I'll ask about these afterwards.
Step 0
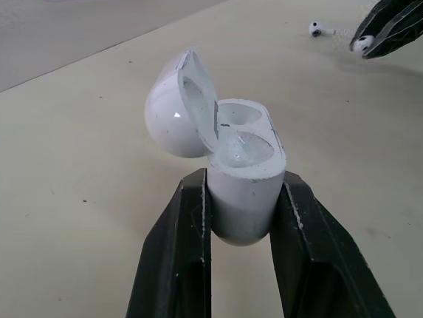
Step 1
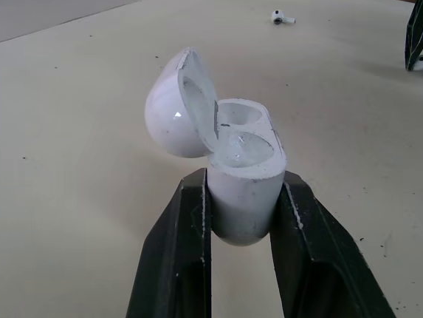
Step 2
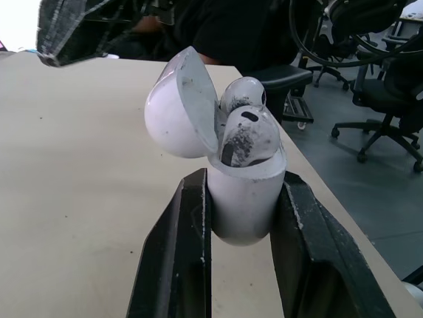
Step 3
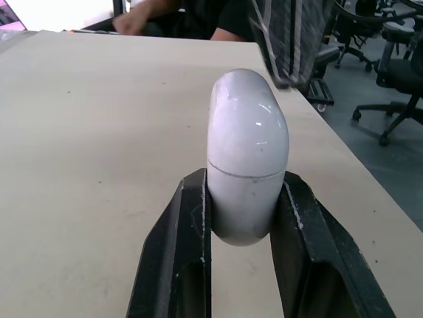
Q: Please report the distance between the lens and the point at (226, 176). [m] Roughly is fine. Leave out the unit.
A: 0.07
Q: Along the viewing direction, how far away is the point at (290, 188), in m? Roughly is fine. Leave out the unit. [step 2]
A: 0.07
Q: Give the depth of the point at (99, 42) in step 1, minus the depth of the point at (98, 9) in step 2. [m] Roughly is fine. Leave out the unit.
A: 0.17
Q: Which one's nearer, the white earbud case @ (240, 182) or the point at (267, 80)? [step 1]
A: white earbud case @ (240, 182)
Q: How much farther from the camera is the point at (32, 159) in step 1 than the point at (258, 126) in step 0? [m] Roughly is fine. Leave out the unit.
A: 0.06
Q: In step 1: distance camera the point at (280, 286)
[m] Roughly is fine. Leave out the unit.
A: 0.07
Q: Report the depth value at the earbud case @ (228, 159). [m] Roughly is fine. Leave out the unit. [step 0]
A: 0.07
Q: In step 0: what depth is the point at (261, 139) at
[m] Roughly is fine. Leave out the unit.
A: 0.08
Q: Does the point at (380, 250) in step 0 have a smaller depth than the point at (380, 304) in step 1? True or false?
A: false
